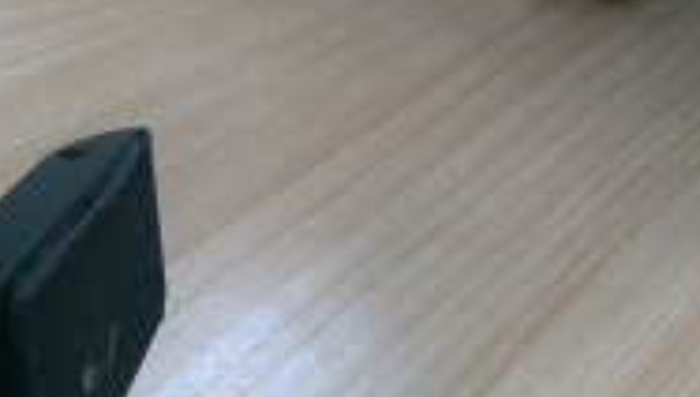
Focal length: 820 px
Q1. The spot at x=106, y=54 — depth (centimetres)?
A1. 23.6 centimetres

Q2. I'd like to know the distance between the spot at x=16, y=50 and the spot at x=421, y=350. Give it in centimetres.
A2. 13.9 centimetres

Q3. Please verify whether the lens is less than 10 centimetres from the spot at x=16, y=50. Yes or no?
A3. No

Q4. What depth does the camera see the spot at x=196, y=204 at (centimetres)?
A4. 21.2 centimetres

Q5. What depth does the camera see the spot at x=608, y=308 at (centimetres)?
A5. 21.4 centimetres

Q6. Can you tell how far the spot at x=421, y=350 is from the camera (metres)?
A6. 0.198 metres

